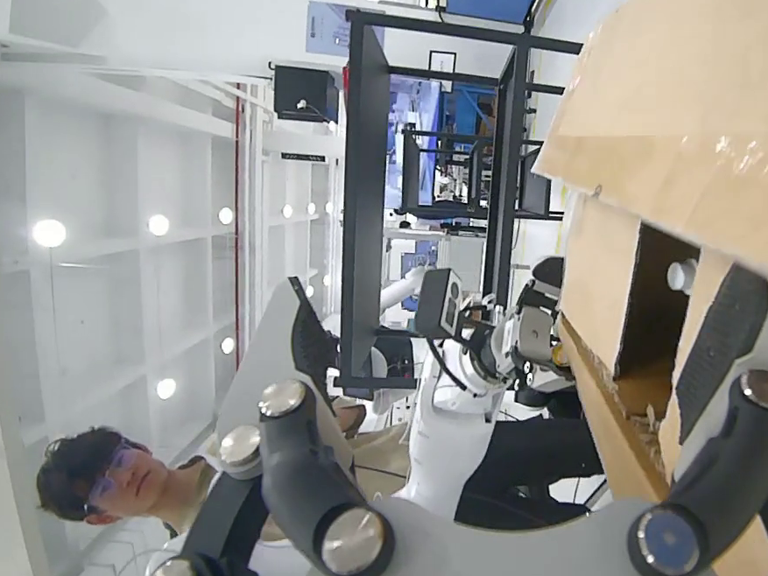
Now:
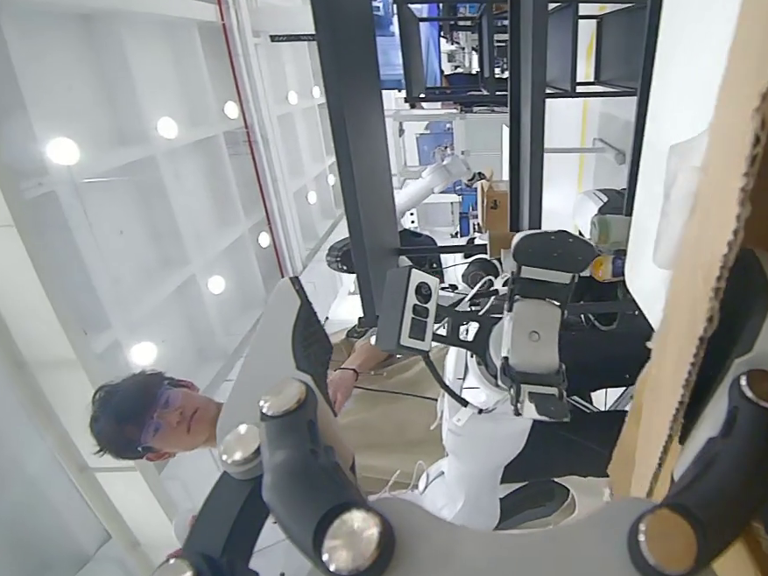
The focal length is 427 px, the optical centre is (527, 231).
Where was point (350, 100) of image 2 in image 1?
[359, 195]
